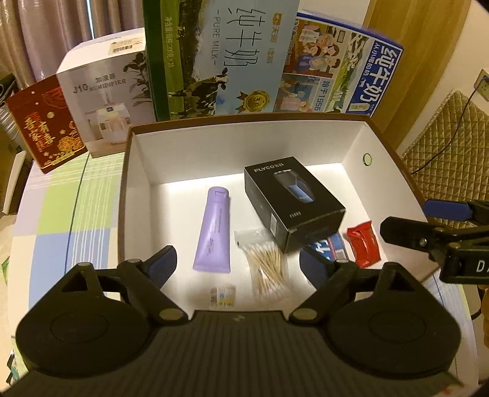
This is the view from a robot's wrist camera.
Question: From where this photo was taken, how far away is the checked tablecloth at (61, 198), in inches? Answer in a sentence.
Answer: Along the camera's viewing axis, the checked tablecloth at (61, 198) is 11.7 in out.

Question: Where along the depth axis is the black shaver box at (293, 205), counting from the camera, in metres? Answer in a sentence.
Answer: Relative to the camera, the black shaver box at (293, 205) sits at a depth of 0.249 m.

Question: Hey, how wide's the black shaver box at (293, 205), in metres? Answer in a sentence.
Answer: The true width of the black shaver box at (293, 205) is 0.091 m.

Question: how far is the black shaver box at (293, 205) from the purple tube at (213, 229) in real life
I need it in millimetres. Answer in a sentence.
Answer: The 3D distance between the purple tube at (213, 229) and the black shaver box at (293, 205) comes to 103 mm.

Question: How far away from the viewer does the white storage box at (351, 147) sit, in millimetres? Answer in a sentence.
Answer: Looking through the camera, the white storage box at (351, 147) is about 355 mm away.

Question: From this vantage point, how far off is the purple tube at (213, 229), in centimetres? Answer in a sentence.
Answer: The range from the camera to the purple tube at (213, 229) is 28.0 cm.

